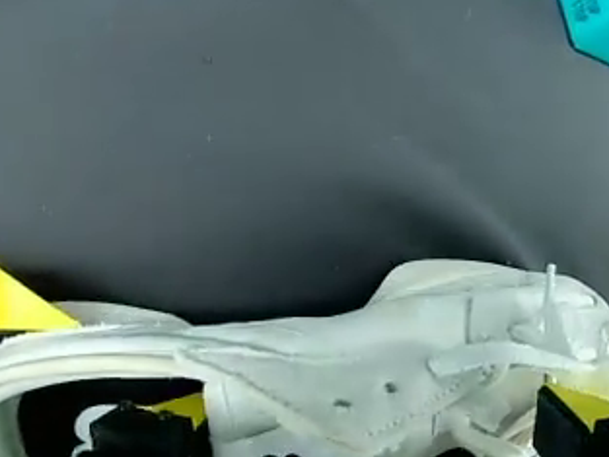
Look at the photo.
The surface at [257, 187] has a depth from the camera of 18 cm.
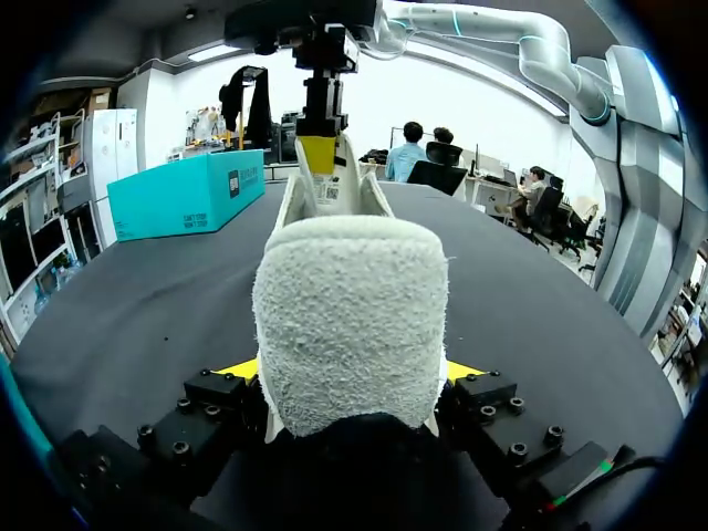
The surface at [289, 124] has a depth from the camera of 222 cm.
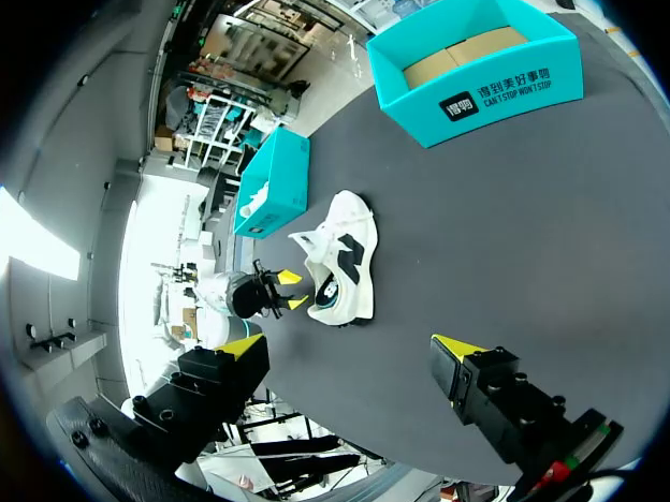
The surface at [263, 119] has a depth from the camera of 298 cm.
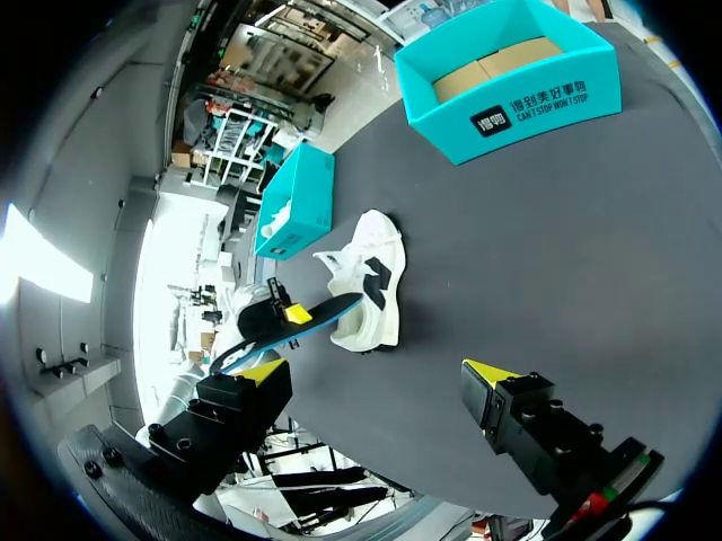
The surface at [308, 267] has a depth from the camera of 77 cm.
